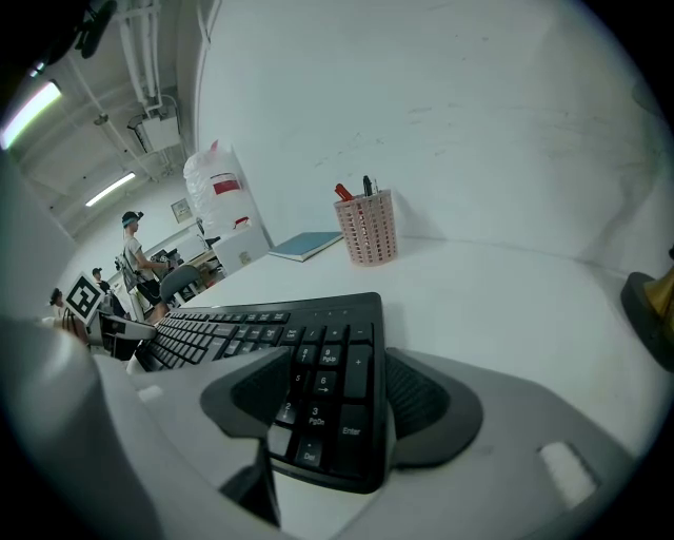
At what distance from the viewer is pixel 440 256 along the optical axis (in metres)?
0.206

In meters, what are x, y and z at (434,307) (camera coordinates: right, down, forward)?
(0.094, 0.039, 0.139)

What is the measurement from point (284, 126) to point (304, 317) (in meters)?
0.505

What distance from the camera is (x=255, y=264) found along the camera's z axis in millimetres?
434

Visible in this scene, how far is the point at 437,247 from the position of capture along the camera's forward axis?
0.229m

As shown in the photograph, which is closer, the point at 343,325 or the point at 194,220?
the point at 343,325

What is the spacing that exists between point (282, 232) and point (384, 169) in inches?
22.14

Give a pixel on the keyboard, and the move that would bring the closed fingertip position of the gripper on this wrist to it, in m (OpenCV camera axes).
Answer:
[263, 323], offset (-0.064, 0.001, 0.035)

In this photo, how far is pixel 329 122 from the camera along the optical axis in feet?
0.876

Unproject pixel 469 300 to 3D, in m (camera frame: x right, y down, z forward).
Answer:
(0.129, 0.032, 0.129)

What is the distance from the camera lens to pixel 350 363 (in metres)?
0.102

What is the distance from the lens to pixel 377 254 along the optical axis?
23.0cm

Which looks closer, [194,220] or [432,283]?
[432,283]

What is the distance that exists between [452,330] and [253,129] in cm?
79.7

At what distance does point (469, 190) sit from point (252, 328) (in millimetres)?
320

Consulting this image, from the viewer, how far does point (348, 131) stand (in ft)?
0.834

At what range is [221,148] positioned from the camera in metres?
0.645

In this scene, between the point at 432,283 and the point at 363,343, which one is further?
the point at 432,283
